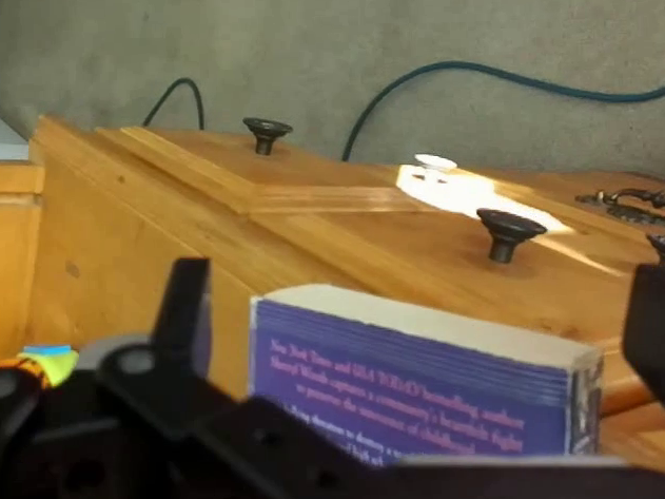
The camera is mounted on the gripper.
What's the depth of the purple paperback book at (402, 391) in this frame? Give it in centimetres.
About 20 centimetres from the camera.
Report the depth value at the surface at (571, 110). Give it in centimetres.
Estimated at 103 centimetres.
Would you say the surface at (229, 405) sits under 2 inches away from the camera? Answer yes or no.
no
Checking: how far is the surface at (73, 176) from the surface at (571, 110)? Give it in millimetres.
Close to 771 millimetres.
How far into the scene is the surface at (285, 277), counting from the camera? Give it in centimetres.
The depth is 29 centimetres.
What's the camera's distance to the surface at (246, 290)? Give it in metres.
It's roughly 0.30 metres from the lens.
